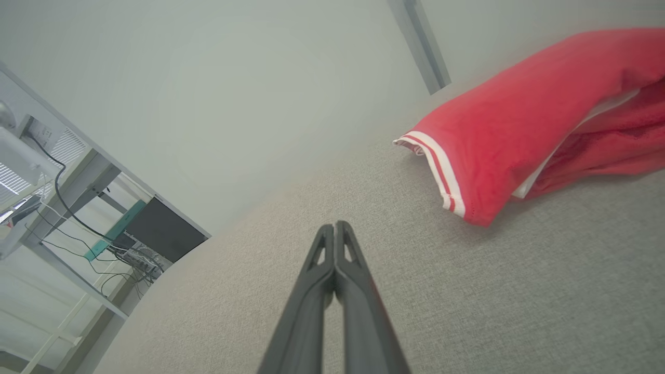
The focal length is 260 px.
What's the depth of the point at (561, 70) in this frame (inches)? Round it.
7
How far back is the point at (227, 295) relative to the point at (594, 264), as seen by the camera (inches)? Round it.
8
Let me know whether the point at (535, 246) is farther from the camera than 20 inches.
no
What's the 3D distance the point at (458, 255) to the point at (535, 246) (inches)? Round it.
2
Please report how much more distance separates the camera from the point at (458, 255) than from the point at (504, 357). Report lengths in inches. Round it.
2
camera to the point at (596, 258) distance pls
Report lengths in inches. Round it.
6
